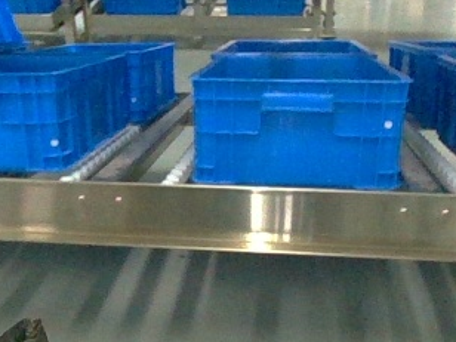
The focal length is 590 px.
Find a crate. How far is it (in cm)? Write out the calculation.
Position in the image: (282, 119)
Endpoints: (194, 115), (401, 123)
Span in the image = sqrt((401 - 194)^2 + (123 - 115)^2) = 207 px
Real span ≈ 30.3 cm
Distance = focal length * real span / span in the image = 590 * 30.3 / 207 = 86.4 cm
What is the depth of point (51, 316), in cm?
140.0
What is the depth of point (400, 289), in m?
1.467
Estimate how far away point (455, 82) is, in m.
1.047
